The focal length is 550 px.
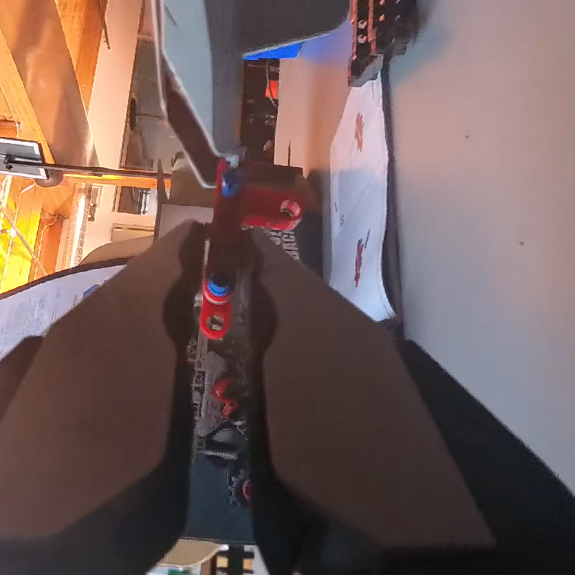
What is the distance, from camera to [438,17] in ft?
0.855

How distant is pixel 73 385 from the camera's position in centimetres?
8.2

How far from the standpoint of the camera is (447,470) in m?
0.076

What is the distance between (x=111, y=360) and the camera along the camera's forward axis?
88mm

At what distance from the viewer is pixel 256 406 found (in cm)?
8.3

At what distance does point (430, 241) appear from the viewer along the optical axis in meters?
0.246

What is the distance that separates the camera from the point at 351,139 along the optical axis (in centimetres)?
39.6

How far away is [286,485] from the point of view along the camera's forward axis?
2.80 inches
